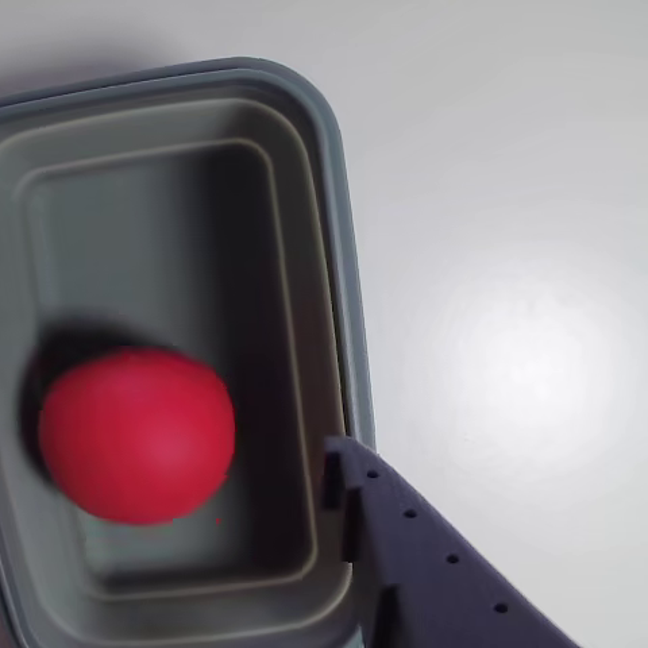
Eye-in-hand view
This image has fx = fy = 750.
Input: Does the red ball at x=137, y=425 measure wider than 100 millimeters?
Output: no
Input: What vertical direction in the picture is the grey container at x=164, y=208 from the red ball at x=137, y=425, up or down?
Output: up
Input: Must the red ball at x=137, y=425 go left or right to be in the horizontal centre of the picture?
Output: right
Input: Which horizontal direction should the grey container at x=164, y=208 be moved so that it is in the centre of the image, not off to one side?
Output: right
